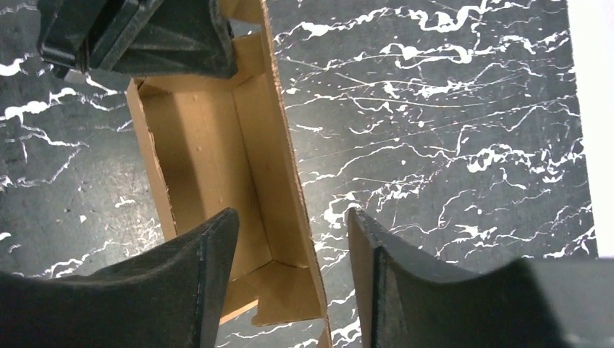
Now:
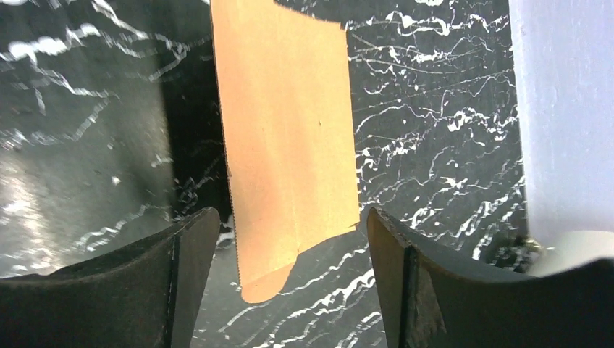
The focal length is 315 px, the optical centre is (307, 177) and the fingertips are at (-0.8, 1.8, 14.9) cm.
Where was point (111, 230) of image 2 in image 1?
[77, 261]
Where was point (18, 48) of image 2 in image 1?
[10, 110]
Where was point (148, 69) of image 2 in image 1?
[116, 120]
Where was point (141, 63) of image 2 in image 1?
[110, 115]
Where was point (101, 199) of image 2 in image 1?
[69, 235]
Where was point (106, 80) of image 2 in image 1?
[78, 132]
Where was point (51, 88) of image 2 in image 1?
[32, 140]
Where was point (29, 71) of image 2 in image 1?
[17, 128]
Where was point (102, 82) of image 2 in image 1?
[75, 133]
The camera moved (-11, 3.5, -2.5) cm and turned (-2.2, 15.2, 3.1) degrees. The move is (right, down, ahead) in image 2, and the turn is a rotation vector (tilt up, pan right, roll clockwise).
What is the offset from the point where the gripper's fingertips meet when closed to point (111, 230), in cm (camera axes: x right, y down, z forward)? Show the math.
In image 1: (77, 261)
Lens distortion: small
Corrected for the turn = (77, 261) rotated by (2.2, -15.2, -3.1) degrees = (-75, 288)
Disparity in x = -75 - 111 = -186 px
Pixels from centre = -75 - 307 = -382 px
Depth = (focal length * move right - pixels from centre * move ahead) / disparity = (315 * (-11) - (-382) * (-2.5)) / (-186) = (-3465 - 955) / (-186) = -4420 / (-186) = 23.8 cm
Right of the camera: about -15.0 cm
Down from the camera: about 4.0 cm
Offset = (right, down, depth) - fingertips = (-15.0, 4.0, 23.8) - (-0.8, 1.8, 14.9) = (-14.2, 2.2, 8.9) cm
Between the fingers? no
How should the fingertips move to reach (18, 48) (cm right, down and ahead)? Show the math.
In image 1: (10, 110)
Lens distortion: small
Corrected for the turn = (10, 110) rotated by (2.2, -15.2, -3.1) degrees = (-218, 93)
Disparity in x = -218 - 18 = -236 px
Pixels from centre = -218 - 307 = -525 px
Depth = (focal length * move right - pixels from centre * move ahead) / disparity = (315 * (-11) - (-525) * (-2.5)) / (-236) = (-3465 - 1312.5) / (-236) = -4777.5 / (-236) = 20.2 cm
Right of the camera: about -18.8 cm
Down from the camera: about -8.4 cm
Offset = (right, down, depth) - fingertips = (-18.8, -8.4, 20.2) - (-0.8, 1.8, 14.9) = (-18.0, -10.2, 5.3) cm
Between the fingers? no
